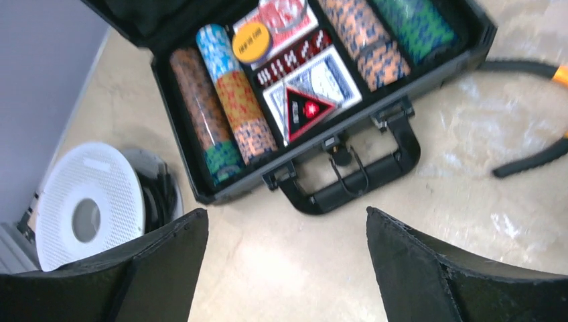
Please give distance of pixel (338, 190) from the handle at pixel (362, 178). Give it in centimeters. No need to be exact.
3 centimeters.

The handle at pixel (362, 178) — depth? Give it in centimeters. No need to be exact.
28 centimeters.

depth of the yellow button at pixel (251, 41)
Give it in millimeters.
335 millimeters.

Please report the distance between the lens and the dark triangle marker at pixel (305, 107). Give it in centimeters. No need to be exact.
30 centimeters.

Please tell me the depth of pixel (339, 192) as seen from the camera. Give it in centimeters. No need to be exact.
29 centimeters.

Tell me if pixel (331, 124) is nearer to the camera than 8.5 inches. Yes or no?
No.

